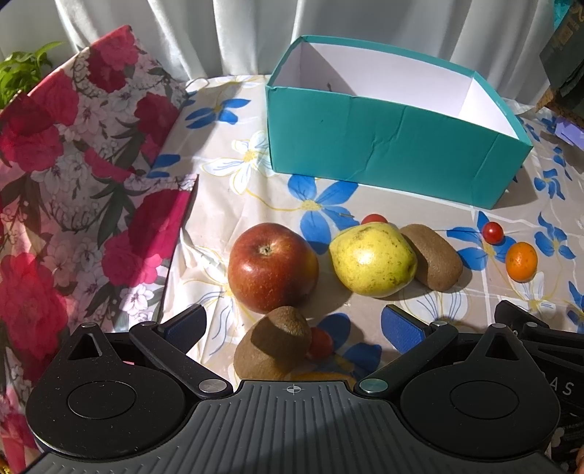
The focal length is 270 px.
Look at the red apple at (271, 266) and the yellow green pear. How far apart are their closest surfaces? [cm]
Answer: 1.2 centimeters.
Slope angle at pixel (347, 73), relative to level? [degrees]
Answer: 90 degrees.
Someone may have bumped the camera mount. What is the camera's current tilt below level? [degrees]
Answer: 57 degrees.
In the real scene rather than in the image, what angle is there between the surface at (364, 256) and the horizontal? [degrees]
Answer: 35 degrees.
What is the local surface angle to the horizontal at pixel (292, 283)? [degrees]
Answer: 55 degrees.
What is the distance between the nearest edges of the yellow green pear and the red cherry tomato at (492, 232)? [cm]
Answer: 13.4 centimeters.
